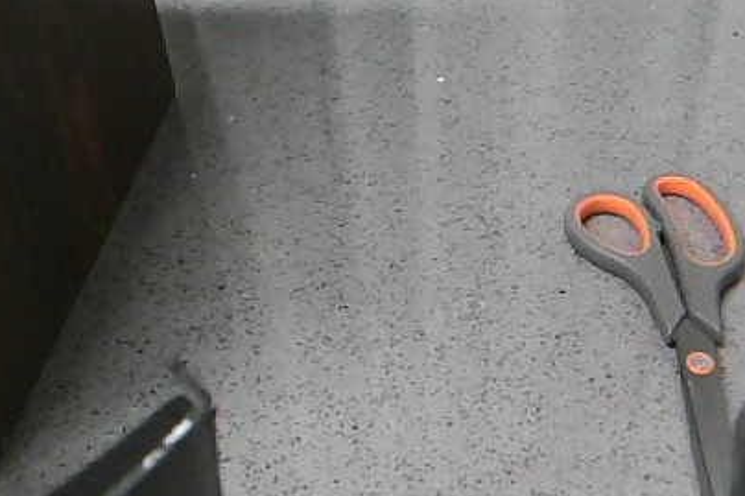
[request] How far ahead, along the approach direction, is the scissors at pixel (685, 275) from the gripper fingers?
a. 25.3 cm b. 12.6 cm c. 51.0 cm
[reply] a. 25.3 cm
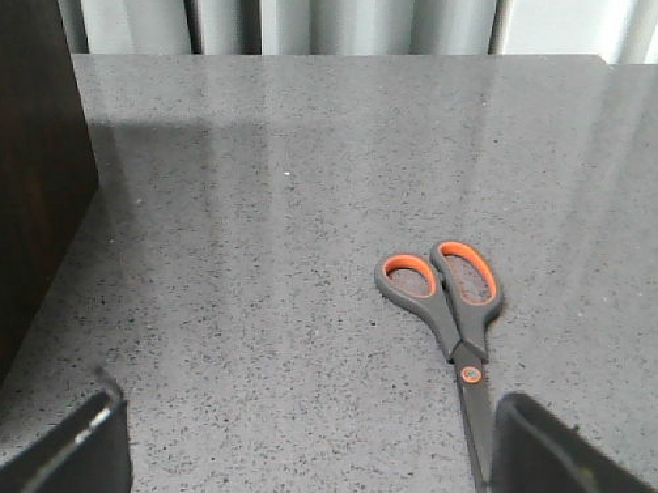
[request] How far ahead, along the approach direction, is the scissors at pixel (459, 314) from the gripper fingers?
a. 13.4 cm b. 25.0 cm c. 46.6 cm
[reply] b. 25.0 cm
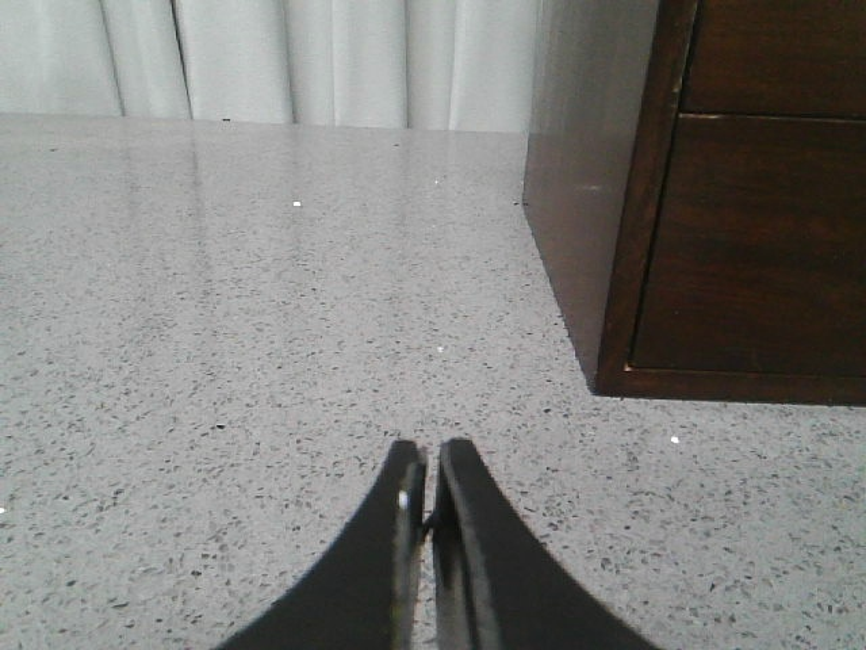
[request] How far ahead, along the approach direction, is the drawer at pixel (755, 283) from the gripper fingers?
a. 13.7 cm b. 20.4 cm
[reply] a. 13.7 cm
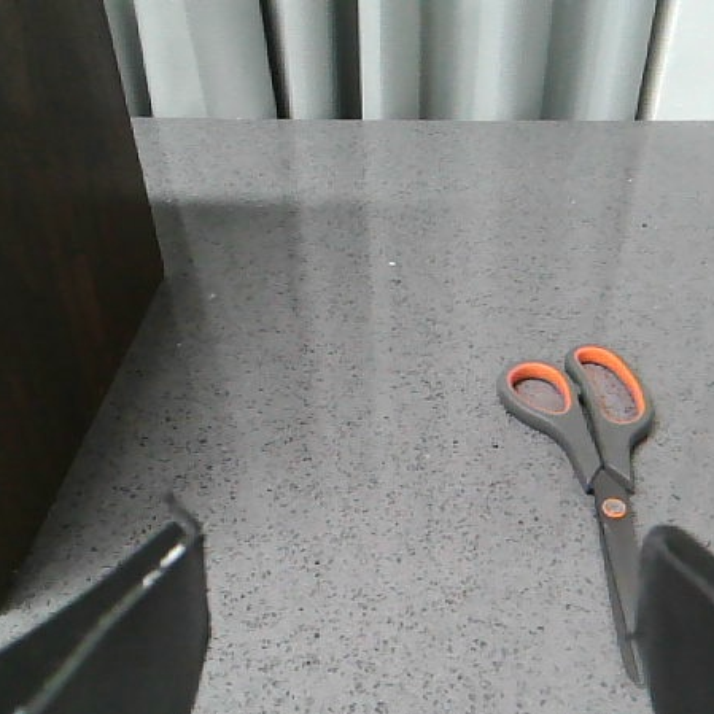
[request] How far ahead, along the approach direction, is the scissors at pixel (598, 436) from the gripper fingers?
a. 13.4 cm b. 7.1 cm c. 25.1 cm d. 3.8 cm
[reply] c. 25.1 cm
